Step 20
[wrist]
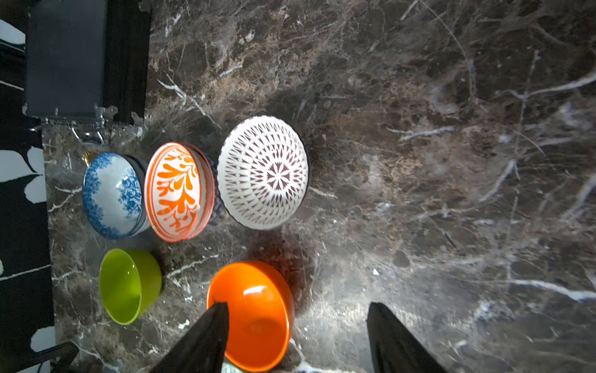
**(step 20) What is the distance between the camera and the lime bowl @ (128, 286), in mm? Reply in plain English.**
The lime bowl @ (128, 286) is at a depth of 380 millimeters.

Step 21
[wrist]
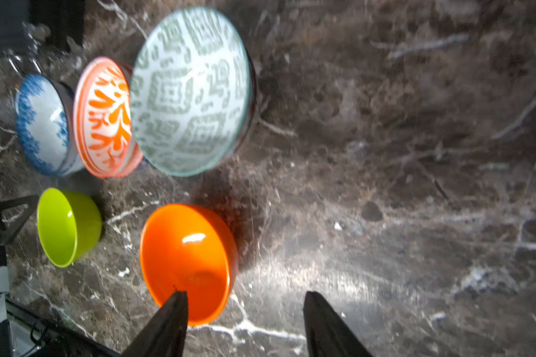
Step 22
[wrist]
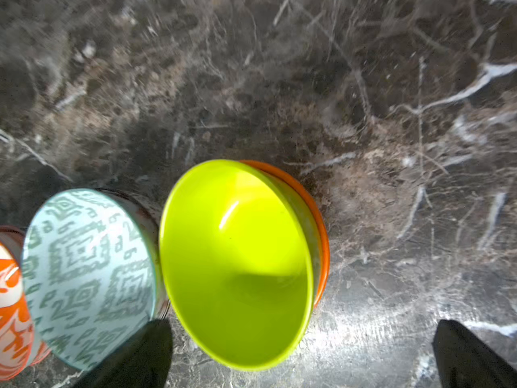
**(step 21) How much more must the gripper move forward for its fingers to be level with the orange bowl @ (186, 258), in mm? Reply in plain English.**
The axial distance from the jaws to the orange bowl @ (186, 258) is 119 millimeters.

